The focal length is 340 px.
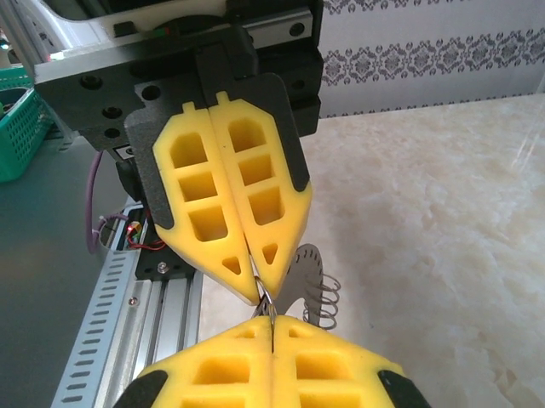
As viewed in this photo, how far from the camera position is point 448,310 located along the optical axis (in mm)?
338

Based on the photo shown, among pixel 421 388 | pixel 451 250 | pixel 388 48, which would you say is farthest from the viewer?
pixel 388 48

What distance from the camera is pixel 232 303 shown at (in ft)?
1.193

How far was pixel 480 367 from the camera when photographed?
295 millimetres

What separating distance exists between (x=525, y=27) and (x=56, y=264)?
902 mm

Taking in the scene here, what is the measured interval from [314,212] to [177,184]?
1.209ft

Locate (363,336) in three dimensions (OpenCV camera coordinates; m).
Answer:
(0.088, 0.126, 0.326)

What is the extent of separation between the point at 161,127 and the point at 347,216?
14.62 inches

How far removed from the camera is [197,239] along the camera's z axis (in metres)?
0.104

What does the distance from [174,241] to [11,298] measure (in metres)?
0.413

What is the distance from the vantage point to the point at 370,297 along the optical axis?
357mm

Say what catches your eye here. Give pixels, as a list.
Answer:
- keyring [303, 275]

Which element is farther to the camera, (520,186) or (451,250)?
(520,186)

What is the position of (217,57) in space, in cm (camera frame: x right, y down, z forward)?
(-1.8, -4.9, 10.9)

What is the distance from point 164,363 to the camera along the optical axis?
0.068 metres

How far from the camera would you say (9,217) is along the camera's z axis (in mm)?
503

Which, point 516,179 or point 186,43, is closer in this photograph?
point 186,43

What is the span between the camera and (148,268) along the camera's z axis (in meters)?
0.405
